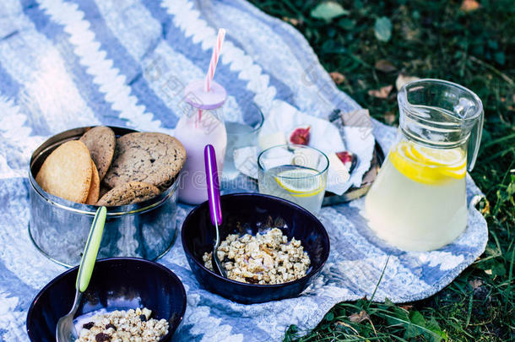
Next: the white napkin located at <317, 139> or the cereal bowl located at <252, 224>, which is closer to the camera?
The cereal bowl
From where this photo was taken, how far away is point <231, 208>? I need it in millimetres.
About 962 millimetres
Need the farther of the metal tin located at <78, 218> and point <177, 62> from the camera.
Point <177, 62>
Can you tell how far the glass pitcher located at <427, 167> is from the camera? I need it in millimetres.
About 942 millimetres
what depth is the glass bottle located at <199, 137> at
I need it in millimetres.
About 970 millimetres
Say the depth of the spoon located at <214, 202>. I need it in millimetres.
About 911 millimetres
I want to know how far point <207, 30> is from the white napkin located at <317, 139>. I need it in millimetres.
About 249 millimetres
